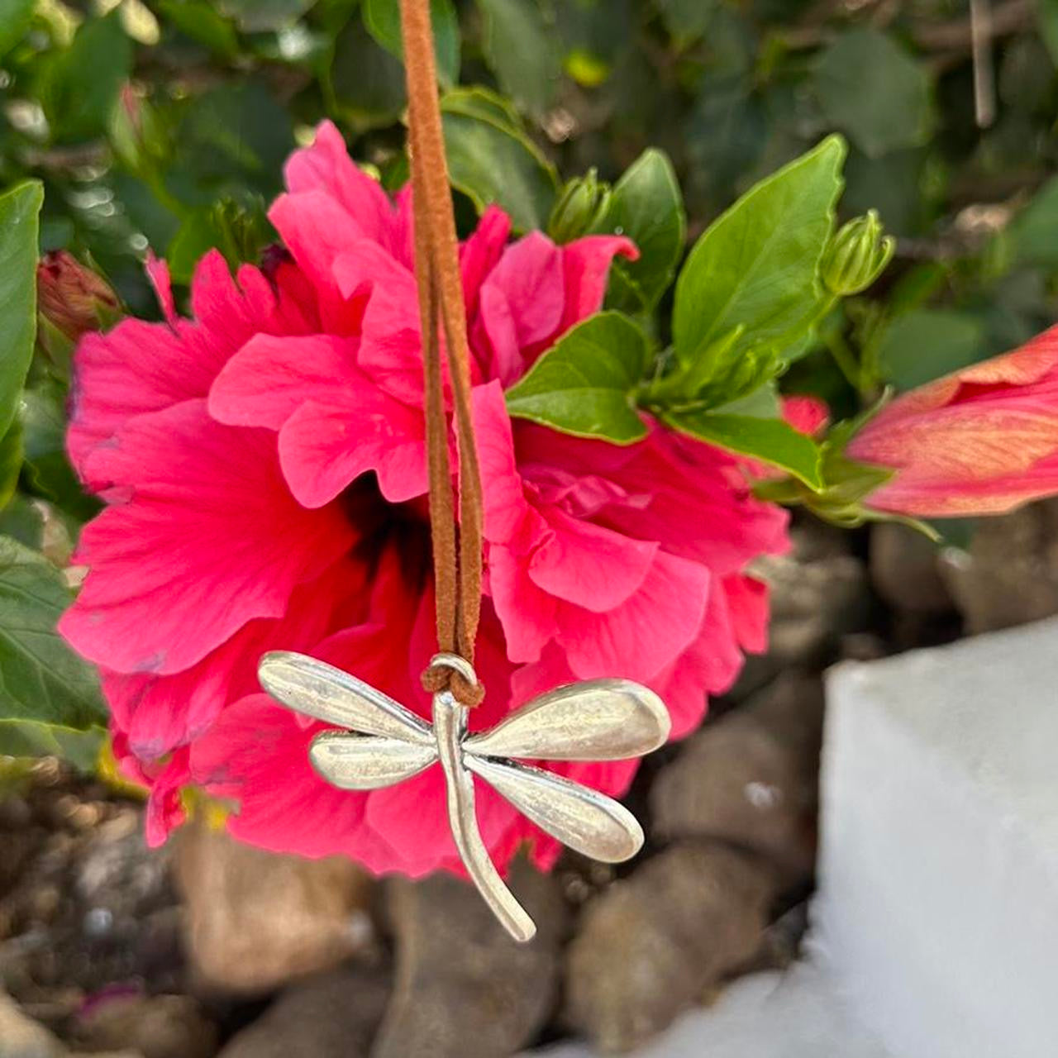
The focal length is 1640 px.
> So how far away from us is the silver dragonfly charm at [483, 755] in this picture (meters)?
about 0.237 m
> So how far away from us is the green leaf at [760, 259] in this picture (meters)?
about 0.280 m
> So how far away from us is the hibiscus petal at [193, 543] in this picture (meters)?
about 0.246 m
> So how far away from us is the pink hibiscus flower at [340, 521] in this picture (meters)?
about 0.262 m
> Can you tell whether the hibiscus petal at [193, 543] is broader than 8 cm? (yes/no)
no
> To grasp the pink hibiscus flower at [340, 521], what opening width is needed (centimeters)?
about 10.6 cm
